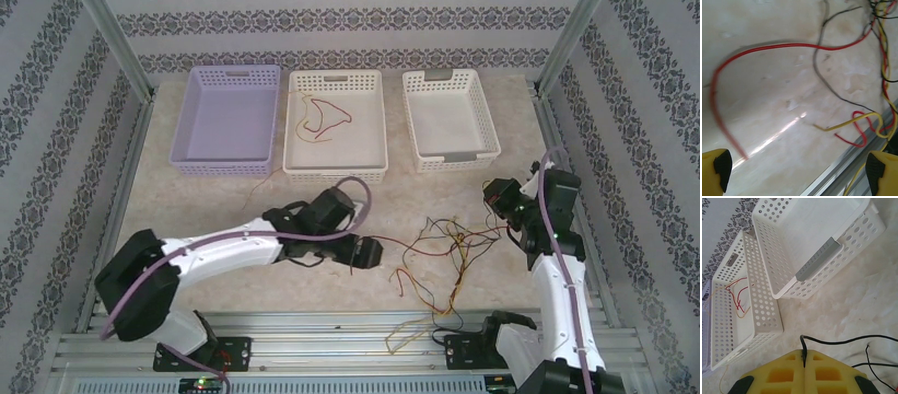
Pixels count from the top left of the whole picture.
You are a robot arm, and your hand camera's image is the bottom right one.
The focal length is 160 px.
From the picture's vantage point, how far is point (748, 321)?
1.669 ft

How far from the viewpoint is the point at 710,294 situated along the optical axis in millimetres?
599

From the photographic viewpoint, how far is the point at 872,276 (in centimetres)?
24.7

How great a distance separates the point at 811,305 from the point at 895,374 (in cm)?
18.1

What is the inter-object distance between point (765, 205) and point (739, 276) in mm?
289

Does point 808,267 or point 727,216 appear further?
point 727,216

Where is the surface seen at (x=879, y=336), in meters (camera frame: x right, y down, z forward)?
(0.112, 0.057, 0.223)

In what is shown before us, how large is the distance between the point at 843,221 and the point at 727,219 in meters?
0.380

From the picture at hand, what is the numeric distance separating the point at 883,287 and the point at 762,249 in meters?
0.256

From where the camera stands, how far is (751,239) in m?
0.485

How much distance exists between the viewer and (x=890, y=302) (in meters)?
0.220

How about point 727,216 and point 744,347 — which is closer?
point 744,347

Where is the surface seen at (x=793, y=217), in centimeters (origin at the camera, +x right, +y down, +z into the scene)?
(-1.8, -20.9, 42.9)

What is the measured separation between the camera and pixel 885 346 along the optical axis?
215mm

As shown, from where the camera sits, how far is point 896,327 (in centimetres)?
20.9

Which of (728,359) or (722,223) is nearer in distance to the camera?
(728,359)

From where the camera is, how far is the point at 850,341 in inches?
9.94
